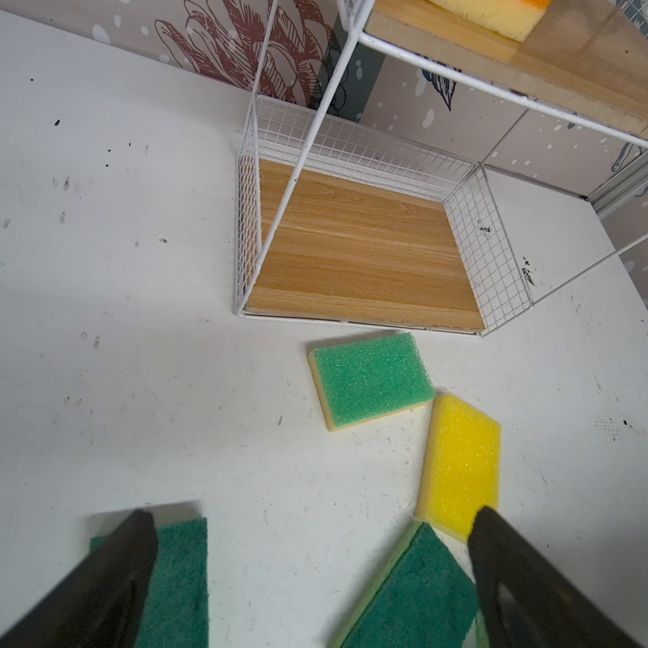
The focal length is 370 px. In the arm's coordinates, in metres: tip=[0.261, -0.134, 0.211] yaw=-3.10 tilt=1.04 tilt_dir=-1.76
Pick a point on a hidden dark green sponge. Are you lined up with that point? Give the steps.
Hidden dark green sponge: pixel (174, 624)
Going straight down, the gripper lands at: (206, 540)
Error right in the picture ~ -0.014 m
Error up in the picture ~ -0.039 m
Picture right, in the arm's axes = (cos(yaw), sin(yaw)) = (cos(-3.10), sin(-3.10)) = (-0.999, -0.042)
Picture up, in the arm's axes = (-sin(yaw), cos(yaw)) = (0.042, -0.999)
Move = error right * picture right + error up * picture up = -0.014 * (-0.999, -0.042) + (-0.039) * (0.042, -0.999) = (0.012, 0.040) m
Goal = tip + move = (0.261, -0.134) + (0.012, 0.040) = (0.273, -0.094) m
Length of the move = sqrt(0.012**2 + 0.040**2) = 0.042 m
Lined up (within 0.02 m)? 0.042 >= 0.02, so no
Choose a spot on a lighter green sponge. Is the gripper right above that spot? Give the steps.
Lighter green sponge: pixel (372, 379)
Going straight down, the gripper lands at: (206, 540)
Error right in the picture ~ 0.136 m
Error up in the picture ~ 0.122 m
Picture right, in the arm's axes = (cos(yaw), sin(yaw)) = (cos(-3.10), sin(-3.10)) = (-0.999, -0.042)
Picture up, in the arm's axes = (-sin(yaw), cos(yaw)) = (0.042, -0.999)
Move = error right * picture right + error up * picture up = 0.136 * (-0.999, -0.042) + 0.122 * (0.042, -0.999) = (-0.131, -0.128) m
Goal = tip + move = (0.261, -0.134) + (-0.131, -0.128) = (0.130, -0.262) m
Length of the move = sqrt((-0.131)**2 + (-0.128)**2) = 0.183 m
Lined up (within 0.02 m)? 0.183 >= 0.02, so no
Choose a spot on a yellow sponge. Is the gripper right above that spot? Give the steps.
Yellow sponge: pixel (461, 455)
Going straight down, the gripper lands at: (206, 540)
Error right in the picture ~ 0.225 m
Error up in the picture ~ 0.064 m
Picture right, in the arm's axes = (cos(yaw), sin(yaw)) = (cos(-3.10), sin(-3.10)) = (-0.999, -0.042)
Picture up, in the arm's axes = (-sin(yaw), cos(yaw)) = (0.042, -0.999)
Move = error right * picture right + error up * picture up = 0.225 * (-0.999, -0.042) + 0.064 * (0.042, -0.999) = (-0.222, -0.073) m
Goal = tip + move = (0.261, -0.134) + (-0.222, -0.073) = (0.039, -0.207) m
Length of the move = sqrt((-0.222)**2 + (-0.073)**2) = 0.234 m
Lined up (within 0.02 m)? 0.234 >= 0.02, so no
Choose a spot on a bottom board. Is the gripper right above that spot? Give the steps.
Bottom board: pixel (364, 257)
Going straight down, the gripper lands at: (206, 540)
Error right in the picture ~ 0.143 m
Error up in the picture ~ 0.262 m
Picture right, in the arm's axes = (cos(yaw), sin(yaw)) = (cos(-3.10), sin(-3.10)) = (-0.999, -0.042)
Picture up, in the arm's axes = (-sin(yaw), cos(yaw)) = (0.042, -0.999)
Move = error right * picture right + error up * picture up = 0.143 * (-0.999, -0.042) + 0.262 * (0.042, -0.999) = (-0.132, -0.268) m
Goal = tip + move = (0.261, -0.134) + (-0.132, -0.268) = (0.129, -0.402) m
Length of the move = sqrt((-0.132)**2 + (-0.268)**2) = 0.299 m
Lined up (within 0.02 m)? 0.299 >= 0.02, so no
